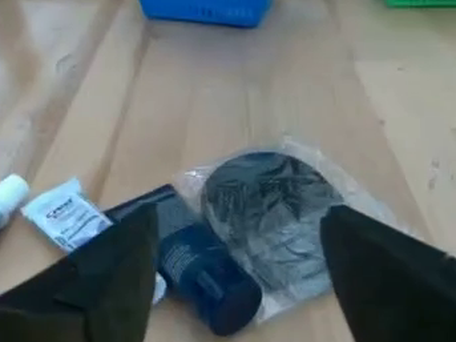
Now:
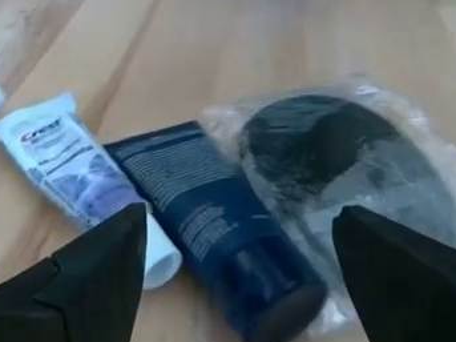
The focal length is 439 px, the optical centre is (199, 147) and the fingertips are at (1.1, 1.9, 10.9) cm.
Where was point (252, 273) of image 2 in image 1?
[210, 284]
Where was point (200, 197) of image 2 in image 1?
[175, 239]
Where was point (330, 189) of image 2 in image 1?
[265, 223]
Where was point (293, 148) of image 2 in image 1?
[239, 196]
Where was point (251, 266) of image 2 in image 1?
[209, 280]
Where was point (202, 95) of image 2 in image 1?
[172, 163]
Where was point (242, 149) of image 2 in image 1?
[203, 201]
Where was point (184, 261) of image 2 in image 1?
[167, 284]
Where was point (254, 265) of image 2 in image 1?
[211, 279]
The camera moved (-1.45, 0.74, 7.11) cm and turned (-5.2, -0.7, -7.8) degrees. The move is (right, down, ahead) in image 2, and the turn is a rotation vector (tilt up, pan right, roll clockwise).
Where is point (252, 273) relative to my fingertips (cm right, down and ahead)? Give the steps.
Same point in image 1: (210, 284)
Lens distortion: small
Without the rotation = (210, 284) rotated by (5.2, 0.7, 7.8) degrees = (199, 242)
Disparity in x = 199 − 252 = -53 px
Pixels from centre = 199 − 199 = 0 px
Depth = (focal length × move right − pixels from centre × move ahead) / disparity = (439 × (-1.45) − 0 × 7.11) / (-53) = (-636.55 − 0) / (-53) = -636.55 / (-53) = 12.0 cm
Right of the camera = (x − centre x) × depth / focal length = (252 − 199) × 12.0 / 439 = 1.4 cm
Down from the camera = (y − centre y) × depth / focal length = (273 − 147) × 12.0 / 439 = 3.4 cm
Offset = (right, down, depth) − fingertips = (1.4, 3.4, 12.0) − (1.1, 1.9, 10.9) = (0.3, 1.5, 1.1) cm
Is that point where the fingertips would close? no
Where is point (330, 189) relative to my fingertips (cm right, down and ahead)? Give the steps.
Same point in image 1: (265, 223)
Lens distortion: small
Without the rotation = (265, 223) rotated by (5.2, 0.7, 7.8) degrees = (262, 191)
Disparity in x = 262 − 330 = -68 px
Pixels from centre = 262 − 199 = 63 px
Depth = (focal length × move right − pixels from centre × move ahead) / disparity = (439 × (-1.45) − 63 × 7.11) / (-68) = (-636.55 − 447.93) / (-68) = -1084.48 / (-68) = 15.9 cm
Right of the camera = (x − centre x) × depth / focal length = (330 − 199) × 15.9 / 439 = 4.7 cm
Down from the camera = (y − centre y) × depth / focal length = (189 − 147) × 15.9 / 439 = 1.5 cm
Offset = (right, down, depth) − fingertips = (4.7, 1.5, 15.9) − (1.1, 1.9, 10.9) = (3.6, -0.4, 5.0) cm
Is that point where the fingertips would close? no
